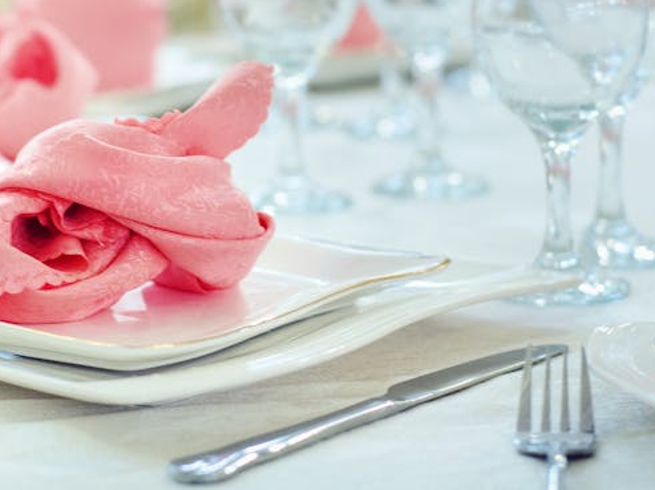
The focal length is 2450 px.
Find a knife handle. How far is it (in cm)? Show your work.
Pixel: (277, 441)
Opposite edges: (173, 478), (409, 404)
Span in the image = √((409 − 173)² + (478 − 404)²) = 247 px
Physical span ≈ 8.6 cm
Depth = focal length × physical span / span in the image = 2450 × 8.6 / 247 = 85.3 cm
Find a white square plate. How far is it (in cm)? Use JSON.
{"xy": [137, 311], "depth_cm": 96.6}
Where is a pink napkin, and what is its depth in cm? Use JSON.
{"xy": [102, 214], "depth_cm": 96.4}
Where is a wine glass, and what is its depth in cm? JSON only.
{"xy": [562, 71], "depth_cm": 102.9}
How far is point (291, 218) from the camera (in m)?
1.255
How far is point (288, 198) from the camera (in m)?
1.279
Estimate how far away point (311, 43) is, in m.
1.271
